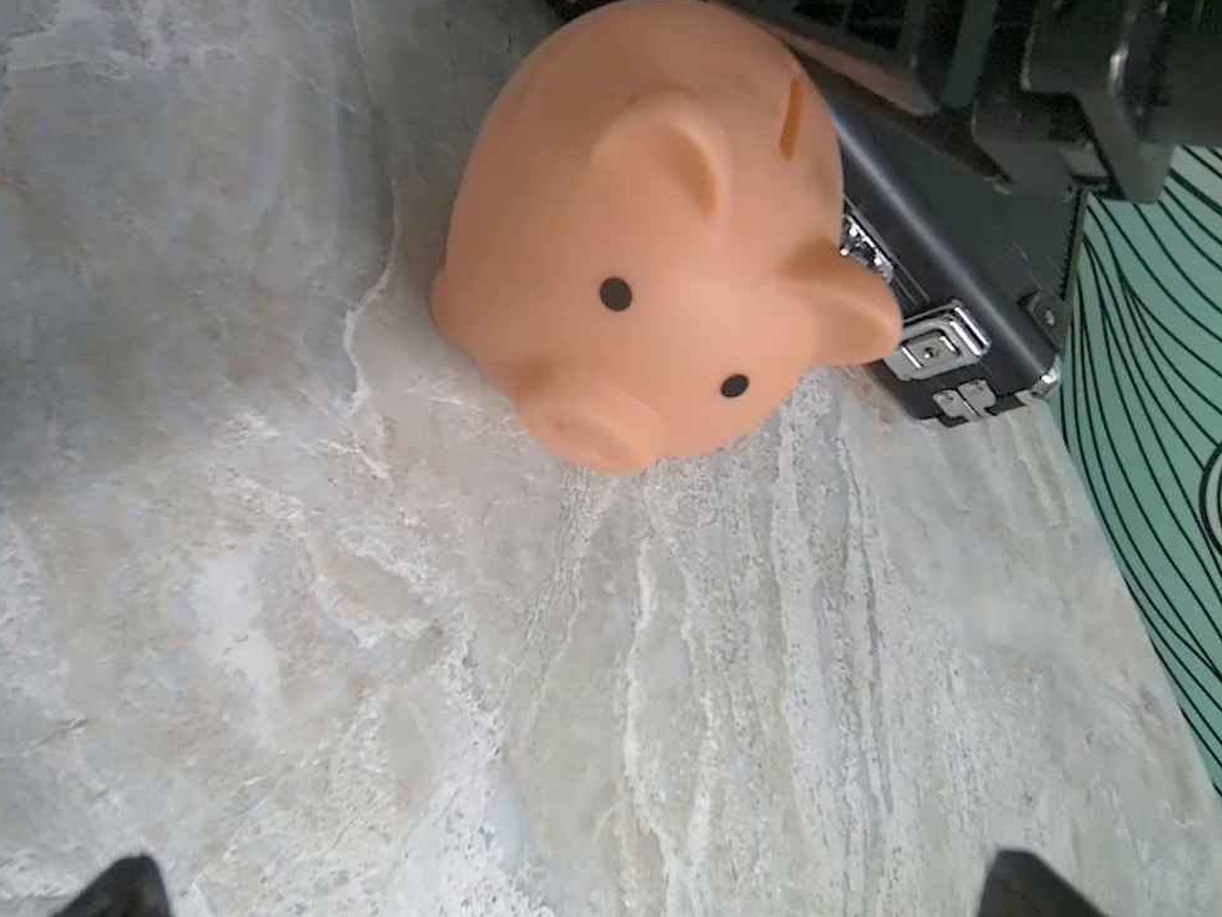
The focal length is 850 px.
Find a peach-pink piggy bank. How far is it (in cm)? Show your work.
Location: (636, 244)
Edge pixels: (537, 47), (752, 430)
Apparent size = √((752 - 537)² + (430 - 47)²) = 439 px
Real size ≈ 10.6 cm
Depth = focal length × real size / apparent size = 850 × 10.6 / 439 = 20.5 cm
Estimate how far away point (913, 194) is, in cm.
31.4
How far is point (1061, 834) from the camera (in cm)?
37.7
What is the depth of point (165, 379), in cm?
21.0
